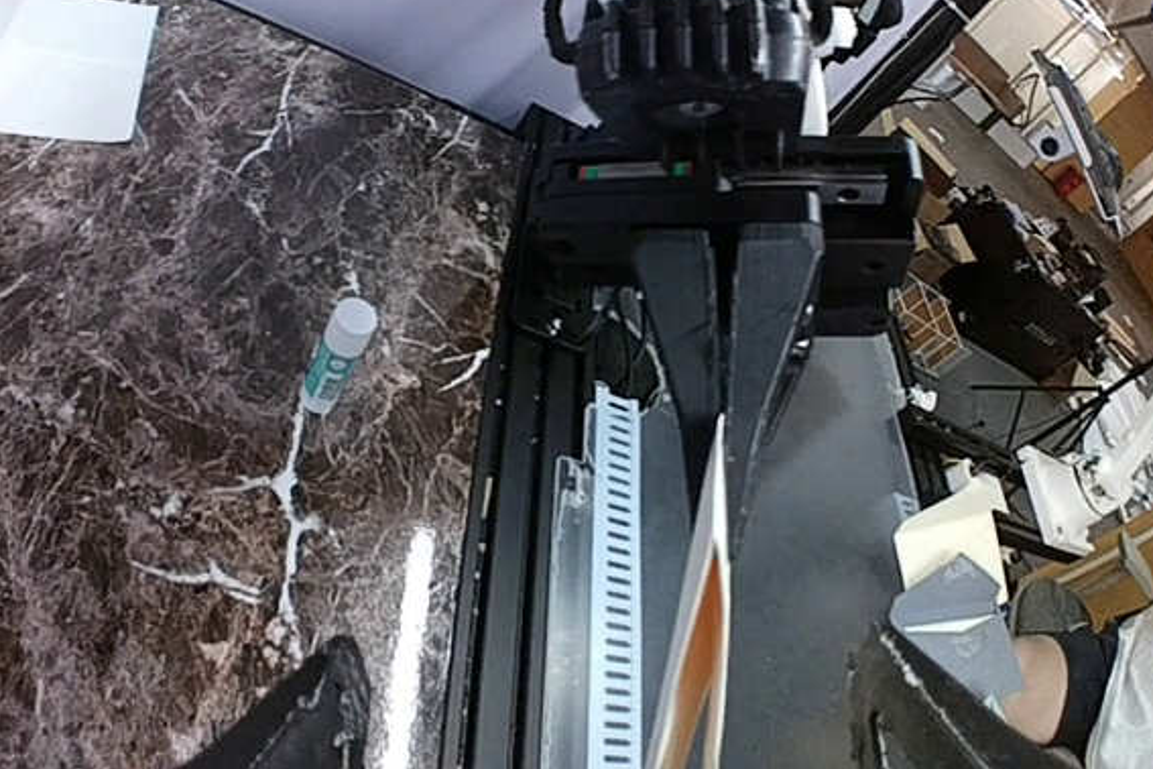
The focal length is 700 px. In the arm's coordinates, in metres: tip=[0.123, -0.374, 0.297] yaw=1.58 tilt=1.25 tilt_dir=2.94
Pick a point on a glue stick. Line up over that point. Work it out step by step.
Glue stick: pixel (354, 320)
Spot straight below the gripper: (295, 761)
Gap right in the picture ≈ -0.030 m (measured parallel to the ground, though from here the point appears right of the landing spot)
Gap up in the picture ≈ 0.206 m
Picture right, in the arm's axes = (cos(yaw), sin(yaw)) = (cos(1.58), sin(1.58)) = (-0.009, 1.000)
Picture up, in the arm's axes = (-sin(yaw), cos(yaw)) = (-1.000, -0.009)
Move = gap right · picture right + gap up · picture up = -0.030 · (-0.009, 1.000) + 0.206 · (-1.000, -0.009) = (-0.206, -0.032) m
New position = tip + move = (0.123, -0.374) + (-0.206, -0.032) = (-0.083, -0.406) m
Length of the move = √((-0.206)² + (-0.032)²) = 0.208 m
Lined up already (within 0.02 m)? 0.208 ≥ 0.02, so no
